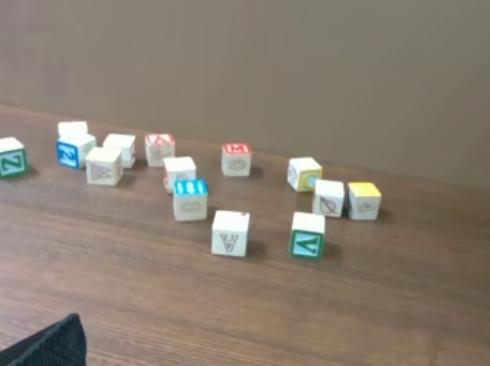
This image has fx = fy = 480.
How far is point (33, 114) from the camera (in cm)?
65.9
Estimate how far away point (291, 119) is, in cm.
63.3
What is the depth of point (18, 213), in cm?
44.6
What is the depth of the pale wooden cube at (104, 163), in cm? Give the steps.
Actual size: about 4.0 cm
Endpoints: (104, 148), (104, 185)
Size in the image = 185 - 148 = 37 px
Depth = focal length * actual size / size in the image = 480 * 4.0 / 37 = 51.9 cm
